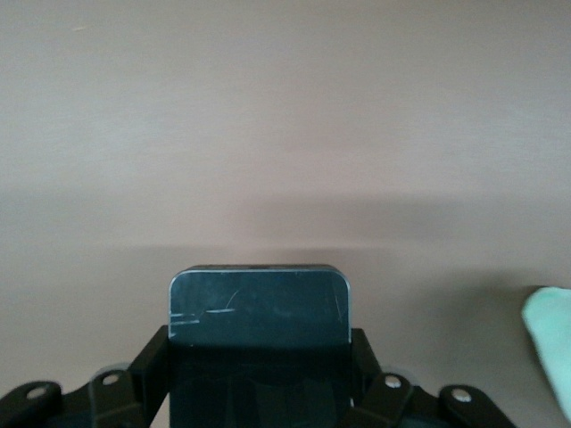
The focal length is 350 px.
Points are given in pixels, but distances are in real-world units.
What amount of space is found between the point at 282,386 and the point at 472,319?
178 millimetres

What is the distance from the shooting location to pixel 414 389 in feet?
0.353

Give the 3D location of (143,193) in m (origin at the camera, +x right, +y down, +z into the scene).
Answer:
(-0.099, -0.015, 0.237)

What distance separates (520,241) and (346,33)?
0.191 metres

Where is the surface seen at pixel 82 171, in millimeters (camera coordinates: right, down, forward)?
(-140, -30, 234)

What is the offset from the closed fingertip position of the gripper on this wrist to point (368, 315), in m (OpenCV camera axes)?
(0.070, 0.013, 0.088)

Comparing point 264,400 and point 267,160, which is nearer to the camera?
point 264,400

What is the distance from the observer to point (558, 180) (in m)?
0.242

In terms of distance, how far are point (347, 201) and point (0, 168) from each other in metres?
0.238

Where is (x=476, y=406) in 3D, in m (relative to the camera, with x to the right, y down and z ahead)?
(0.053, 0.053, 0.096)

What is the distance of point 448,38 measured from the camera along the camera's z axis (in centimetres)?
22.8

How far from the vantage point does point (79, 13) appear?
0.221m

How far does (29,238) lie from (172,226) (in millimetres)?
101

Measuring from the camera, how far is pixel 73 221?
23.8 centimetres

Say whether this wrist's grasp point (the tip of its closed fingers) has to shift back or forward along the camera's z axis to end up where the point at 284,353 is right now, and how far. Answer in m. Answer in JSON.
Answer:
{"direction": "back", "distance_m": 0.019}

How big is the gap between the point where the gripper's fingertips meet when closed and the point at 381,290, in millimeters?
117

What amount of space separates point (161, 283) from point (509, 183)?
0.845 ft

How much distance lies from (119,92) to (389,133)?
0.183 m

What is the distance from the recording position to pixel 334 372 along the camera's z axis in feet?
0.473

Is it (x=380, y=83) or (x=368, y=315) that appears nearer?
(x=380, y=83)

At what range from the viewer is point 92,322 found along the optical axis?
0.815 feet

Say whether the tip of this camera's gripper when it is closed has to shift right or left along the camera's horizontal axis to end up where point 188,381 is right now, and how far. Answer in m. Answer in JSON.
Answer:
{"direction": "left", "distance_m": 0.030}

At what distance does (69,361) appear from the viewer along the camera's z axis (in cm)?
25.2

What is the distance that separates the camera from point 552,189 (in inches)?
9.56

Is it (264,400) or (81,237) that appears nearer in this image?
(264,400)
